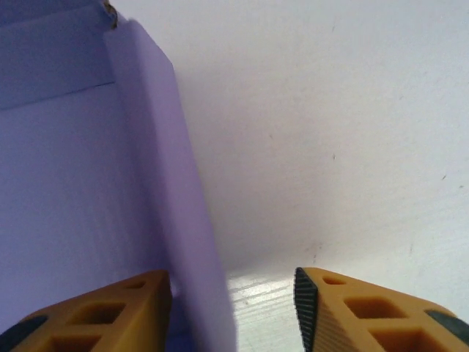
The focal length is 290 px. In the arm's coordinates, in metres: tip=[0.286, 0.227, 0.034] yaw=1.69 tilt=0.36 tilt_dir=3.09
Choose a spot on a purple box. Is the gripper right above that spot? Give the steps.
Purple box: pixel (103, 207)
Going straight down, the gripper lands at: (236, 263)
Gap right in the picture ≈ -0.049 m
Gap up in the picture ≈ 0.023 m
Picture right, in the arm's axes = (cos(yaw), sin(yaw)) = (cos(1.69), sin(1.69)) = (-0.119, 0.993)
Picture up, in the arm's axes = (-sin(yaw), cos(yaw)) = (-0.993, -0.119)
Move = gap right × picture right + gap up × picture up = -0.049 × (-0.119, 0.993) + 0.023 × (-0.993, -0.119) = (-0.017, -0.051) m
Target = tip + move = (0.286, 0.227) + (-0.017, -0.051) = (0.269, 0.176) m
Distance to move = √((-0.017)² + (-0.051)²) = 0.054 m
Lined up (within 0.02 m)? 0.054 ≥ 0.02, so no
